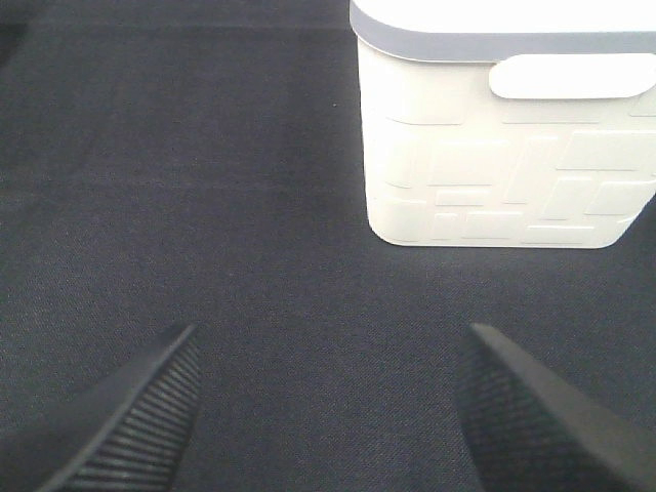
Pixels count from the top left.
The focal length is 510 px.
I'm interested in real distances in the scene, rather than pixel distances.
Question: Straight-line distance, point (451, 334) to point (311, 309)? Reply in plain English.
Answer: Close to 10.8 centimetres.

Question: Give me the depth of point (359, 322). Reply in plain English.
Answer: The camera is 39.1 centimetres from point (359, 322).

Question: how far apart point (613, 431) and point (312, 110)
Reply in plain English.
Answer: Looks like 50.9 centimetres.

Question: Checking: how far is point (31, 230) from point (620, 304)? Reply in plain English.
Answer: My estimate is 49.2 centimetres.

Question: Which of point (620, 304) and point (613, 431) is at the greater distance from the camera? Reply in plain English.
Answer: Point (620, 304) is the farther one.

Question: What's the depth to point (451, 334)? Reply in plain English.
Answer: I'd say 38.4 centimetres.

